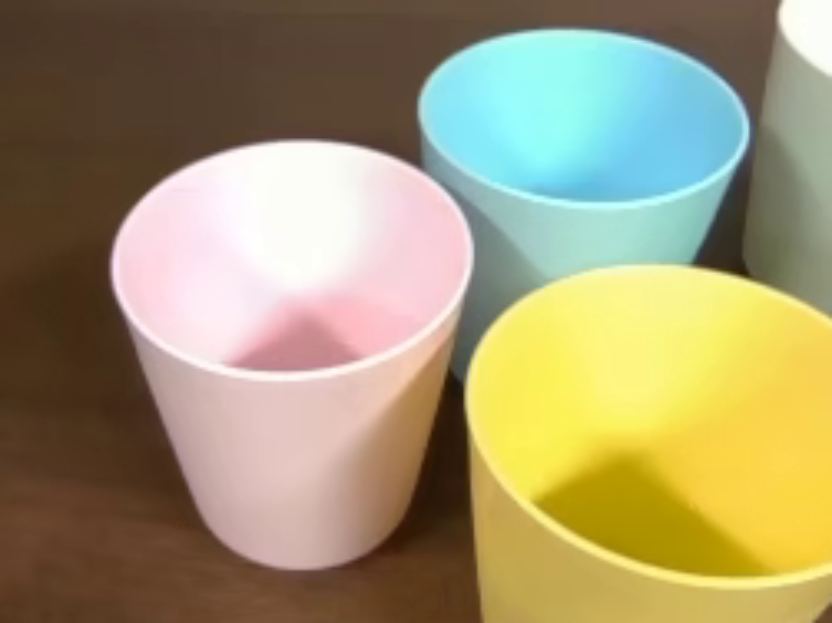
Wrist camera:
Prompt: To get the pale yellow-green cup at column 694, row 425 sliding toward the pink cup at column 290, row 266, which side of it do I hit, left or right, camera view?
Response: right

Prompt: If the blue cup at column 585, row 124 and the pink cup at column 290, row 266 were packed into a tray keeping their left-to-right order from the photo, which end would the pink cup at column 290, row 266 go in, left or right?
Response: left

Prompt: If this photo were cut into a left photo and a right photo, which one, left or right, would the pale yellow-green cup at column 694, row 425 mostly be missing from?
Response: left

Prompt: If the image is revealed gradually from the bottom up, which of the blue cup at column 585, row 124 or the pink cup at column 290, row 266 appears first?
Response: the pink cup

